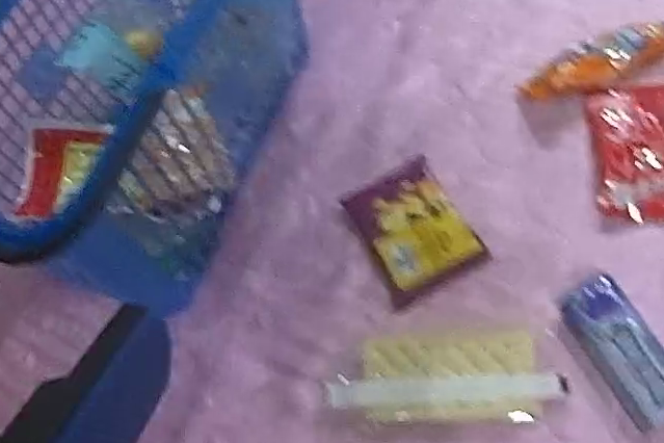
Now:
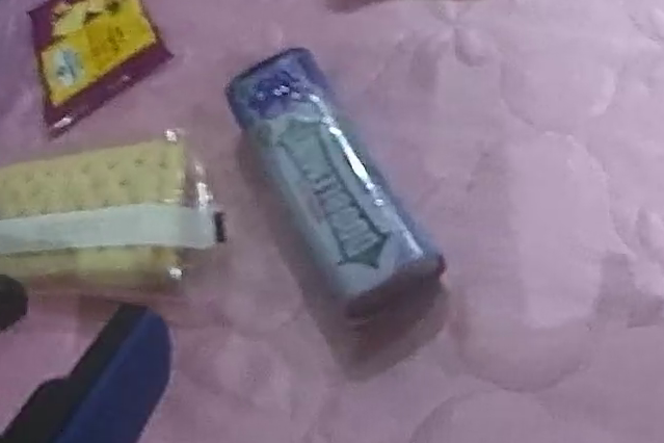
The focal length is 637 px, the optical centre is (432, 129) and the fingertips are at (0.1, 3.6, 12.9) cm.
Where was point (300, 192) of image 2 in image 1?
[625, 368]
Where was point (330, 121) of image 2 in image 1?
[636, 323]
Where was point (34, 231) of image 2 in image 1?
[425, 389]
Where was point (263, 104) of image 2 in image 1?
[591, 311]
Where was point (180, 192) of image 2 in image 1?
[534, 364]
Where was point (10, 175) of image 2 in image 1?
[383, 345]
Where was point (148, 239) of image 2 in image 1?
[524, 397]
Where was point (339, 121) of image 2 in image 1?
[638, 322]
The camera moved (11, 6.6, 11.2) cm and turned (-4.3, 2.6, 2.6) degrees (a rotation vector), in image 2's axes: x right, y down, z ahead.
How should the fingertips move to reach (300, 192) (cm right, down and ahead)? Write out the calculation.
Match in image 1: (625, 368)
Lens distortion: too large to triangulate
Depth by eye ≈ 15.7 cm
Right of the camera = (x - centre x) × depth / focal length = (300 - 432) × 15.7 / 637 = -3.3 cm
Down from the camera = (y - centre y) × depth / focal length = (192 - 129) × 15.7 / 637 = 1.6 cm
Offset = (right, down, depth) - fingertips = (-3.3, 1.6, 15.7) - (0.1, 3.6, 12.9) = (-3.4, -2.0, 2.8) cm
Would closing now pinch that exact spot? no
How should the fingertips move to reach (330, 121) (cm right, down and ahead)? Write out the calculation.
Match in image 1: (636, 323)
Lens distortion: too large to triangulate
Depth by eye ≈ 16.7 cm
Right of the camera = (x - centre x) × depth / focal length = (330 - 432) × 16.7 / 637 = -2.7 cm
Down from the camera = (y - centre y) × depth / focal length = (121 - 129) × 16.7 / 637 = -0.2 cm
Offset = (right, down, depth) - fingertips = (-2.7, -0.2, 16.7) - (0.1, 3.6, 12.9) = (-2.8, -3.8, 3.8) cm
Would closing now pinch that exact spot? no
